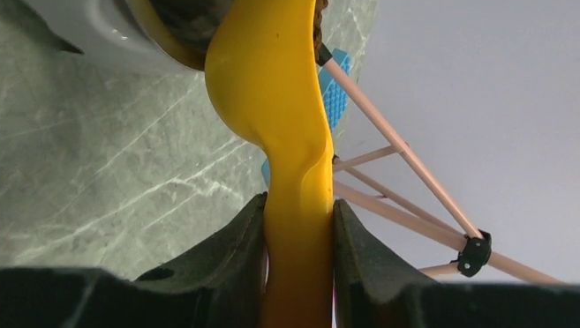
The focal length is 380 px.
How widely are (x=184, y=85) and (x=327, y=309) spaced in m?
0.167

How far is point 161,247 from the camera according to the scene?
0.295 m

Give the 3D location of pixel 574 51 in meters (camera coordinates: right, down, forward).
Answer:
(0.414, -0.164, 0.516)

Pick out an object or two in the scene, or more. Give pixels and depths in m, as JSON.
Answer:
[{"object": "yellow scoop", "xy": [271, 77], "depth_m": 0.125}]

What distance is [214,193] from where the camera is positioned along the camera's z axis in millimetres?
340

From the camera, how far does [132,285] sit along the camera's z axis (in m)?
0.043

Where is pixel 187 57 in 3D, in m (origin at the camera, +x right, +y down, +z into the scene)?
(-0.036, -0.038, 0.138)

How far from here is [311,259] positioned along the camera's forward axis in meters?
0.118

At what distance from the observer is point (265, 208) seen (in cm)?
11.7

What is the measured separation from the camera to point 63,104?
166 mm

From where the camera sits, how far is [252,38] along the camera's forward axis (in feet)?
0.410

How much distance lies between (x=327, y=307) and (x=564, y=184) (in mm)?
709

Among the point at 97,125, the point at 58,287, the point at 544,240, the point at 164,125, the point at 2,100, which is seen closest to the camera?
the point at 58,287

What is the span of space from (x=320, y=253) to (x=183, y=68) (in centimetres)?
8.5

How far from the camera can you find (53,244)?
0.641 feet

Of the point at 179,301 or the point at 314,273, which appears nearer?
the point at 179,301

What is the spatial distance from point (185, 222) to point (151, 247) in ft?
0.125

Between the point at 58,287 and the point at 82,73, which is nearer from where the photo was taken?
the point at 58,287
